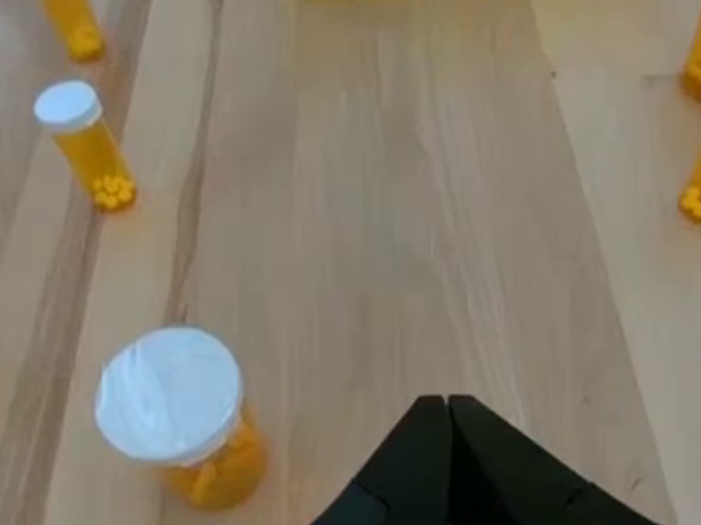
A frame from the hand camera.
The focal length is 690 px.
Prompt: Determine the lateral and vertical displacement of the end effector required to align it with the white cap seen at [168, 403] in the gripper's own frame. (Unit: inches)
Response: Left by 2.9 in and down by 1.8 in

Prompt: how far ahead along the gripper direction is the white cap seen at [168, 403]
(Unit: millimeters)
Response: Approximately 88 mm

